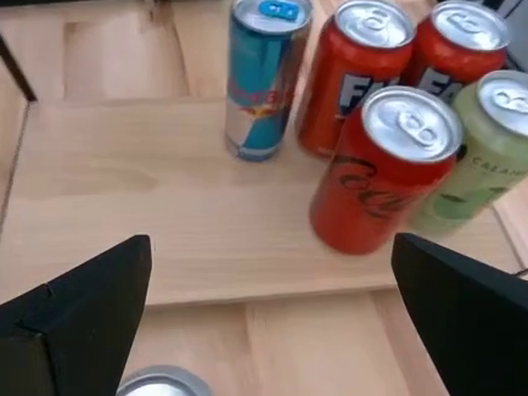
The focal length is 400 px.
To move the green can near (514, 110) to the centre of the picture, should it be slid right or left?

left

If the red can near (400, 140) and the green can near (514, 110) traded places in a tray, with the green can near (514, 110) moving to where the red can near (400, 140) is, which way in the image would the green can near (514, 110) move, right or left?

left

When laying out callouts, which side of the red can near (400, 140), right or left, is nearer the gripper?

left

